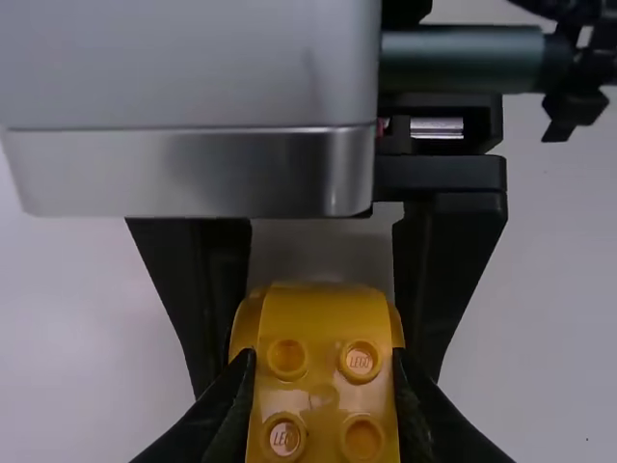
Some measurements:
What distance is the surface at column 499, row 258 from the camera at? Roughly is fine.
The surface at column 499, row 258 sits about 17cm away.
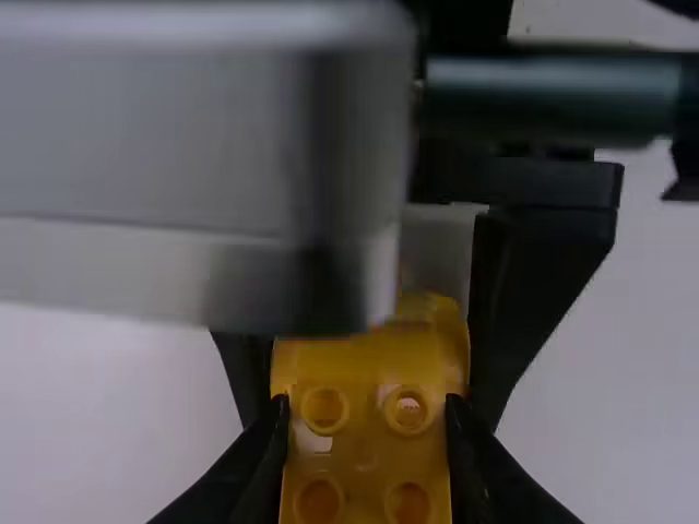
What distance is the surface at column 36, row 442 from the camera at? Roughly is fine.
The surface at column 36, row 442 sits about 14cm away.
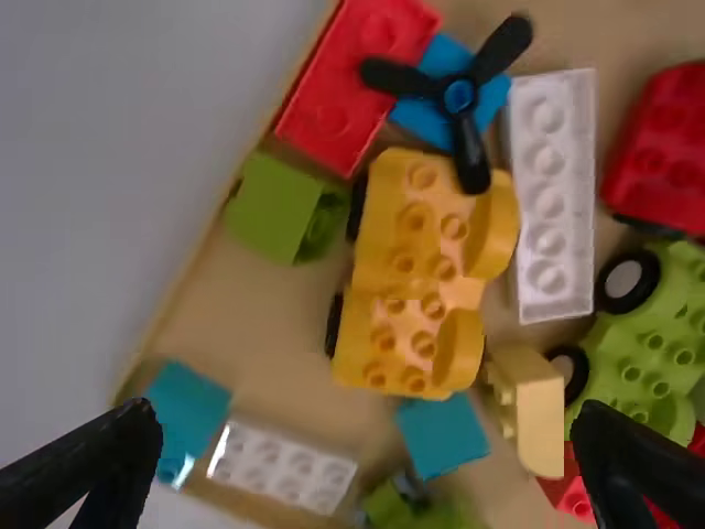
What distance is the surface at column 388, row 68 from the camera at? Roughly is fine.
The surface at column 388, row 68 sits about 15cm away.
